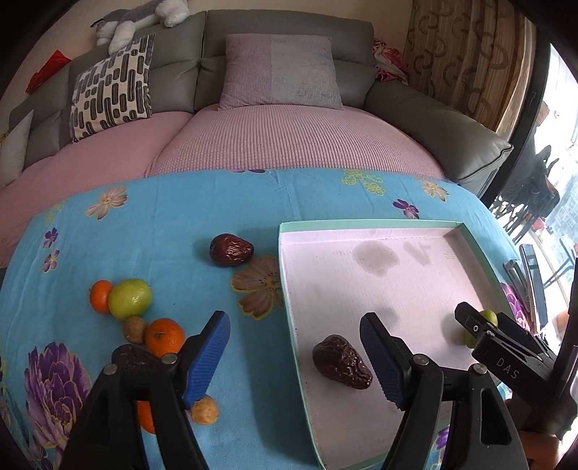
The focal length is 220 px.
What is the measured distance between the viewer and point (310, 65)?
53.3 cm

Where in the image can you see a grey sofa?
[289, 29]

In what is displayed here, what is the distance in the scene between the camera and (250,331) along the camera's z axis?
18.5cm

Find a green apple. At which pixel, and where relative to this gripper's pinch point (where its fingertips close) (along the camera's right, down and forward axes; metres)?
(130, 298), offset (-0.150, 0.005, 0.032)

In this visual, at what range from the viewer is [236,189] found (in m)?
0.302

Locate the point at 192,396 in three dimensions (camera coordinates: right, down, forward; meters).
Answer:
(-0.037, 0.051, 0.063)

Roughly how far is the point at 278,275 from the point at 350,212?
142mm

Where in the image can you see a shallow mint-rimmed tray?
(285,274)

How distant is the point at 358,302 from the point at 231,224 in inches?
6.70

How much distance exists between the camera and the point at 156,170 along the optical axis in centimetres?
37.0

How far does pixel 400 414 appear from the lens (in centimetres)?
14.2

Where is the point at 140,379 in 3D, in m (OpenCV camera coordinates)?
(-0.059, 0.048, 0.060)

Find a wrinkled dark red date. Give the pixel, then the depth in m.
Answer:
[341, 361], 0.146 m

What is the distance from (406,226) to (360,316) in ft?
0.462

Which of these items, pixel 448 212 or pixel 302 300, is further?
pixel 448 212

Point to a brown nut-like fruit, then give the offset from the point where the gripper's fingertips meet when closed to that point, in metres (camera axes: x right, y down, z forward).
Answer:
[134, 329], offset (-0.140, 0.031, 0.021)

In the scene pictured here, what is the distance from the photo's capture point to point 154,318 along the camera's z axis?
7.03 inches

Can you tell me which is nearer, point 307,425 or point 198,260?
point 307,425

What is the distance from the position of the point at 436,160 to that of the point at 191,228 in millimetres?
635

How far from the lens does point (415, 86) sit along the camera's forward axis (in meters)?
0.867

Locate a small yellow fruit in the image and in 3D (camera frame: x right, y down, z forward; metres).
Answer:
[205, 410], at (-0.064, 0.113, 0.123)

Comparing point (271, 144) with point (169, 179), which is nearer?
point (169, 179)

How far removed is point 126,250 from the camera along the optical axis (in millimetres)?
219
